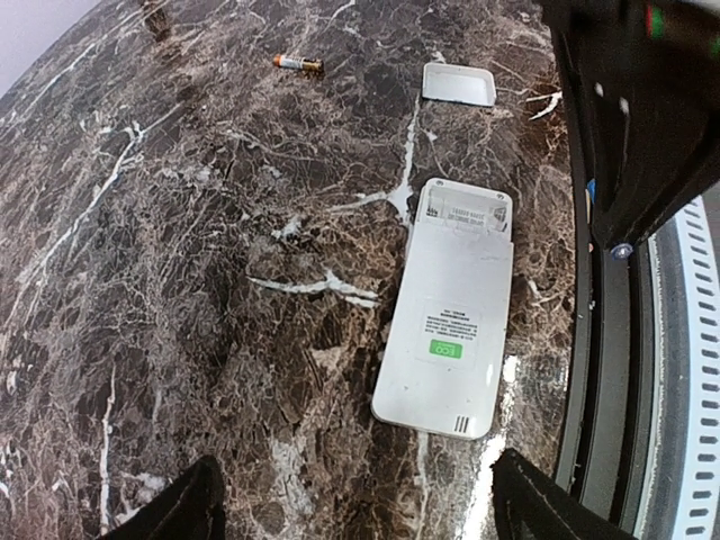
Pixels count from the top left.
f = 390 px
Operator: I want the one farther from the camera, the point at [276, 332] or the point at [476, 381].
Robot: The point at [276, 332].
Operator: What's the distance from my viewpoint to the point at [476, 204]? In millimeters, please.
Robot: ~207 mm.
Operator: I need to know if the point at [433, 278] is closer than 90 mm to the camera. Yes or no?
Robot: No.
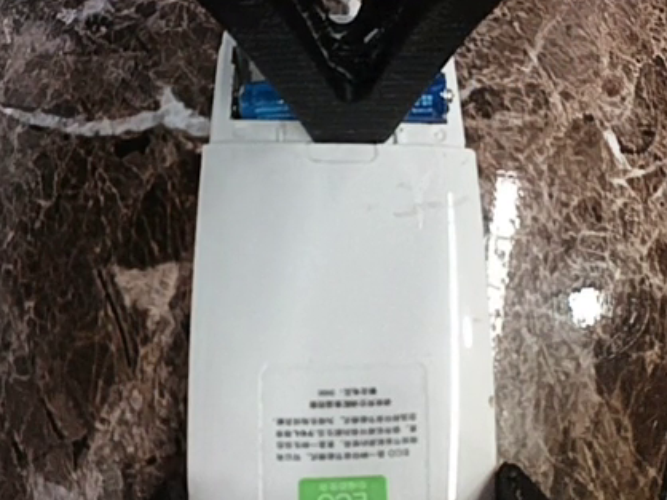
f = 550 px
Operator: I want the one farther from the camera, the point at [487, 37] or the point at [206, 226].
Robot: The point at [487, 37].
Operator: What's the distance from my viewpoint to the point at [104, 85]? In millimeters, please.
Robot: ~121 mm.
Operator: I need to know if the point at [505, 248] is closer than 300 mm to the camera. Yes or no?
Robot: Yes.
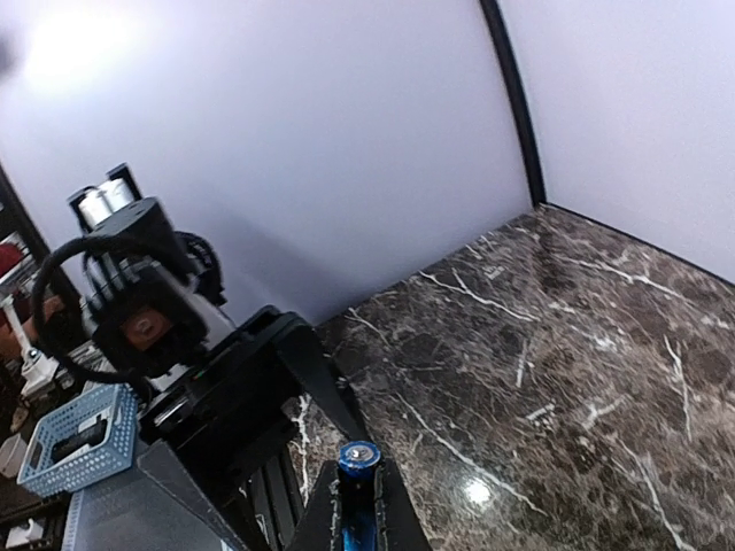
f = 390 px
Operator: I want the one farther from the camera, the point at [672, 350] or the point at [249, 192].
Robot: The point at [249, 192].
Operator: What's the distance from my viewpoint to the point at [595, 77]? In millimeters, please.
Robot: ~558 mm.
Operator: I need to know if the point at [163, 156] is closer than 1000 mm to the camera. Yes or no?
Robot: Yes.
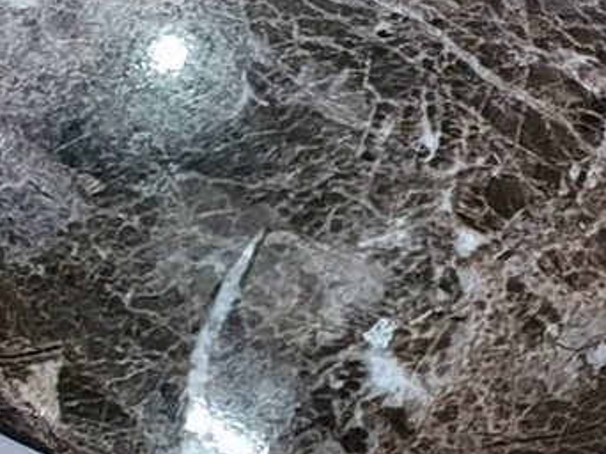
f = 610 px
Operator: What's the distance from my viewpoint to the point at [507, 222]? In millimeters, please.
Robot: ~114 mm.
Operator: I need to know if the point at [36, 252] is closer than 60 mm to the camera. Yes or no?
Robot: No.
